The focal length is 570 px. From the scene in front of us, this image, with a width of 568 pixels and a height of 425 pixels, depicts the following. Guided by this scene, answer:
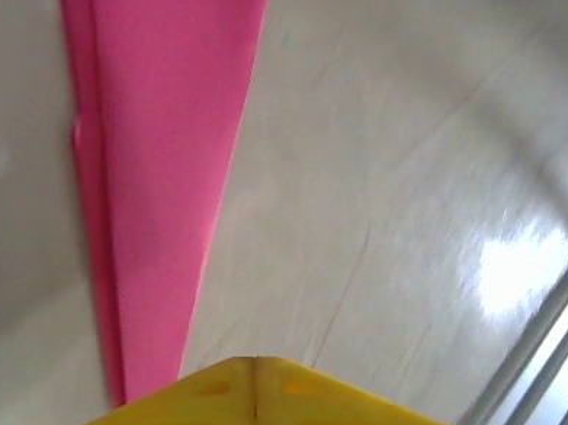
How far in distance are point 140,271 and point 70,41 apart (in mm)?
54

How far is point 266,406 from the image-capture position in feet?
0.247

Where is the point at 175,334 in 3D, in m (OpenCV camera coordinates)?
(-0.026, 0.029, 0.138)

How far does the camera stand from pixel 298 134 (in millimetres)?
155

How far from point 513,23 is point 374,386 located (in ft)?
0.451

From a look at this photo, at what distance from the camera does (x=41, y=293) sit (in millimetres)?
119

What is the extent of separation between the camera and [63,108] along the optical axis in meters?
0.117

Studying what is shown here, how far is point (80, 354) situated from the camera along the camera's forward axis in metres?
0.125

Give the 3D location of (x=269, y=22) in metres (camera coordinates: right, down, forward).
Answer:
(-0.004, -0.050, 0.146)

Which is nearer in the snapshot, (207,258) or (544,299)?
(207,258)

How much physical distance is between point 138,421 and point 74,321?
5.9 cm

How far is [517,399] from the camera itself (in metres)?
0.229

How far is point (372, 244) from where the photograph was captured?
0.575 feet

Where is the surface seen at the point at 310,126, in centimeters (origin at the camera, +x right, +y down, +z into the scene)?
(0.7, -2.4, 15.7)

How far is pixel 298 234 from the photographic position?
0.158m

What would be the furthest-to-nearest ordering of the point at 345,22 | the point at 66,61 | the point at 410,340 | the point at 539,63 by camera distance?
the point at 539,63
the point at 410,340
the point at 345,22
the point at 66,61

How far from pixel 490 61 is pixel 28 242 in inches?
6.44

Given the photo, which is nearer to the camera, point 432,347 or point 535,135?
point 432,347

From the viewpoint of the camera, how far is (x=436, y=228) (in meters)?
0.192

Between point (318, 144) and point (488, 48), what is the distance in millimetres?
84

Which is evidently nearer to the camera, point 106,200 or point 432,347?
point 106,200

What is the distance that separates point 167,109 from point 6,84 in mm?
36

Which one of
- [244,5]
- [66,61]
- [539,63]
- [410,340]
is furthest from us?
[539,63]
